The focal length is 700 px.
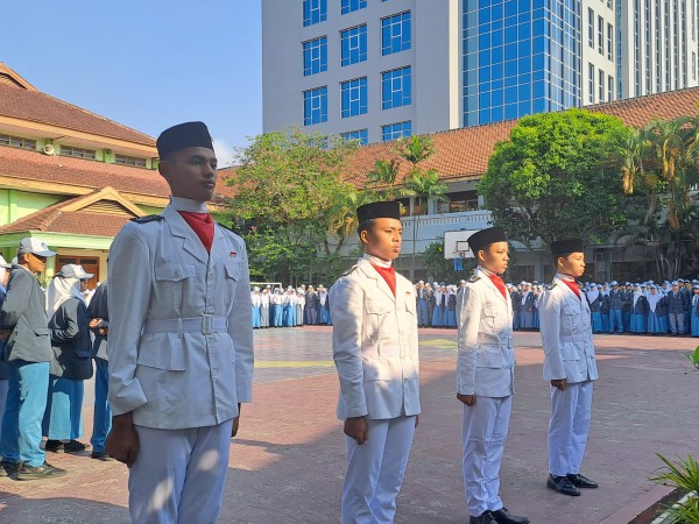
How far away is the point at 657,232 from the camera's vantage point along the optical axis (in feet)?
76.5

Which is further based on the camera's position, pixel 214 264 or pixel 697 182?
pixel 697 182

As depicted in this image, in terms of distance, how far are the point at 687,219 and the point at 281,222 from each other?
18.2 meters

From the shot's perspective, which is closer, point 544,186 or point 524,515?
point 524,515

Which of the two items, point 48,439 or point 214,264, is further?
point 48,439

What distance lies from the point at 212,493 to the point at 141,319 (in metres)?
0.75

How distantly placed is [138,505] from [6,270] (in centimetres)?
496

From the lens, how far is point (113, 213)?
2939 centimetres

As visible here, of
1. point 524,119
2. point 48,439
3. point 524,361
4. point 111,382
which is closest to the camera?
point 111,382

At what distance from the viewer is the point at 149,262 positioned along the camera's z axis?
9.15ft

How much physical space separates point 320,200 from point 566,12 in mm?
23047

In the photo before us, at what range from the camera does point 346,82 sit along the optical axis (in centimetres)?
4896

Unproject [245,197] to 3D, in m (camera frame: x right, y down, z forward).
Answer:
(-4.91, -3.06, 33.49)

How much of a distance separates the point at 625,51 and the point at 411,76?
2345cm

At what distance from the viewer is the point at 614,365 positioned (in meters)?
13.4

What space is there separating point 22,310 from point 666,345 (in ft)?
52.9

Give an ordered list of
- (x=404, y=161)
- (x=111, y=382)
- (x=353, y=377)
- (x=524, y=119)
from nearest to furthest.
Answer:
1. (x=111, y=382)
2. (x=353, y=377)
3. (x=524, y=119)
4. (x=404, y=161)

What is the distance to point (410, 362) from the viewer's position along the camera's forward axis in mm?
3977

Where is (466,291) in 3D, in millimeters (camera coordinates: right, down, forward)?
(805, 204, 4743)

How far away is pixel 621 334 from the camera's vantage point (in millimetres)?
21897

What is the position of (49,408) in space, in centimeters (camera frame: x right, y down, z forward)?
(-283, 139, 683)

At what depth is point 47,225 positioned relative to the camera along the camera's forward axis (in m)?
26.1

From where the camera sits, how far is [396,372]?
3856 millimetres
